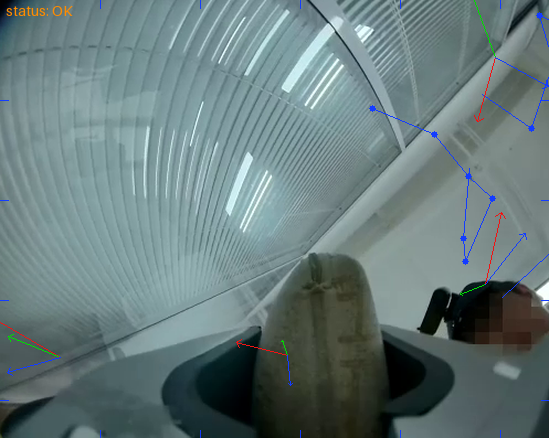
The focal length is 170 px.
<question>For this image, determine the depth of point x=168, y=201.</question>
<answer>34.6 centimetres</answer>
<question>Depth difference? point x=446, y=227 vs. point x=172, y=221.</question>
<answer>89.5 centimetres</answer>
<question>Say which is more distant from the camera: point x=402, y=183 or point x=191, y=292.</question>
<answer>point x=402, y=183</answer>
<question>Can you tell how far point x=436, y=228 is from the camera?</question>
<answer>137.5 centimetres</answer>
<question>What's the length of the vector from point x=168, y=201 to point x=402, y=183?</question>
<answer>207.8 centimetres</answer>
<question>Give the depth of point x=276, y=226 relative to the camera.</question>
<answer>75.5 centimetres</answer>
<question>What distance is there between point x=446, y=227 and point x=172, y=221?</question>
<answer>236.3 centimetres</answer>
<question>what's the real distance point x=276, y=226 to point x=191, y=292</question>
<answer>50.6 centimetres</answer>
